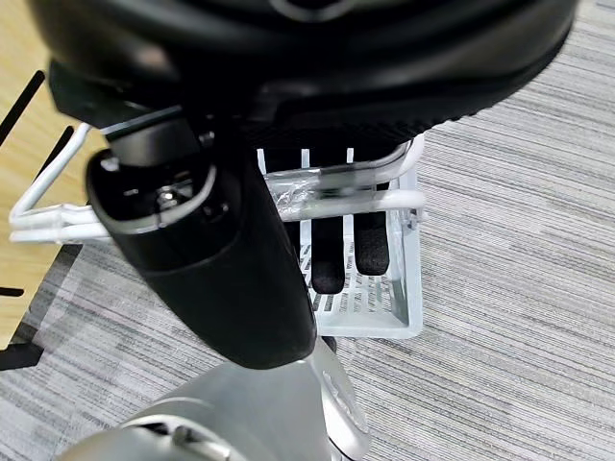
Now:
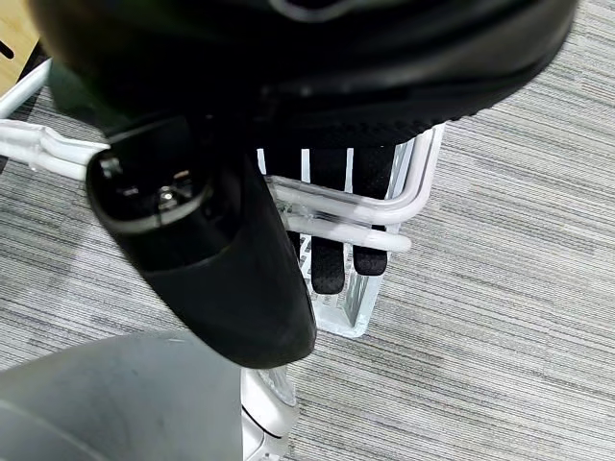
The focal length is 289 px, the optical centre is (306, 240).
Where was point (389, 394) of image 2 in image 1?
[452, 437]
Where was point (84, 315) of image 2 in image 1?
[165, 327]
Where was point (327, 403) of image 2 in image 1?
[386, 439]
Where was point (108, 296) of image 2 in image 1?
hidden
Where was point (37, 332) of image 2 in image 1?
[124, 339]
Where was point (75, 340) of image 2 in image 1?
[156, 349]
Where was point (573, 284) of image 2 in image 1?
out of view
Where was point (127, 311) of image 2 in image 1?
hidden
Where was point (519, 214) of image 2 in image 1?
[595, 257]
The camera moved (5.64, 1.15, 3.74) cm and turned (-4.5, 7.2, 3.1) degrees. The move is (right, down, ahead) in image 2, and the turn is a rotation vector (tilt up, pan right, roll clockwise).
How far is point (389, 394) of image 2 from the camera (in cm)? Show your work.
Same point in image 1: (452, 437)
Lens distortion: small
Without the rotation = (452, 437) rotated by (4.5, -7.2, -3.1) degrees = (412, 390)
Disparity in x = 412 − 389 = 23 px
Pixels from centre = 412 − 306 = 106 px
Depth = (focal length × move right − pixels from centre × move ahead) ÷ disparity = (289 × 5.64 − 106 × 3.74) ÷ 23 = (1629.96 − 396.44) ÷ 23 = 1233.52 ÷ 23 = 53.6 cm
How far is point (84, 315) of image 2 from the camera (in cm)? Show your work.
Same point in image 1: (165, 327)
Lens distortion: small
Without the rotation = (165, 327) rotated by (4.5, -7.2, -3.1) degrees = (125, 317)
Disparity in x = 125 − 84 = 41 px
Pixels from centre = 125 − 306 = -181 px
Depth = (focal length × move right − pixels from centre × move ahead) ÷ disparity = (289 × 5.64 − (-181) × 3.74) ÷ 41 = (1629.96 − (-676.94)) ÷ 41 = 2306.9 ÷ 41 = 56.3 cm
